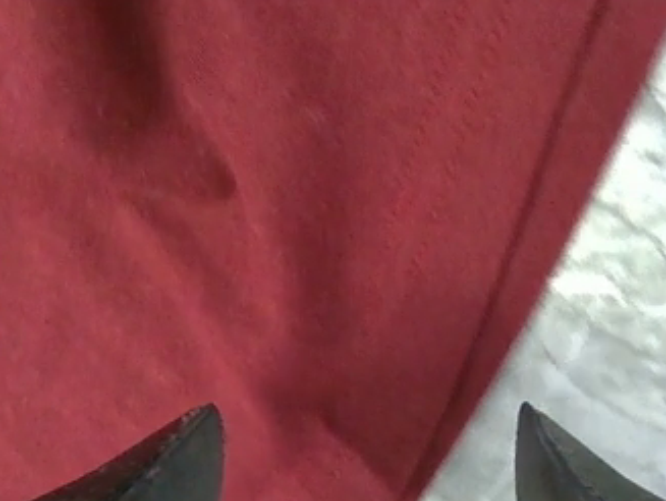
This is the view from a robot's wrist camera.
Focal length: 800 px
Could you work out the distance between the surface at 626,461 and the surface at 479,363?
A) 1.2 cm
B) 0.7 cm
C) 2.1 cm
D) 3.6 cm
D) 3.6 cm

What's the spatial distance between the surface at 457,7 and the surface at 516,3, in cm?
0.9 cm.

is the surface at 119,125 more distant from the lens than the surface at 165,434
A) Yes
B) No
A) Yes

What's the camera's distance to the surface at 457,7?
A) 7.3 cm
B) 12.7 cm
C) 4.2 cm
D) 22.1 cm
B) 12.7 cm

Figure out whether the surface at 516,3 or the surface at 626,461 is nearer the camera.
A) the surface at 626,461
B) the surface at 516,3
B) the surface at 516,3

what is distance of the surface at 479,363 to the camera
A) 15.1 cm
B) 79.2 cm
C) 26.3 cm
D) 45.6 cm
A) 15.1 cm

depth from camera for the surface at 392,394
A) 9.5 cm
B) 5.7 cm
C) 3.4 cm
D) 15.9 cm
D) 15.9 cm

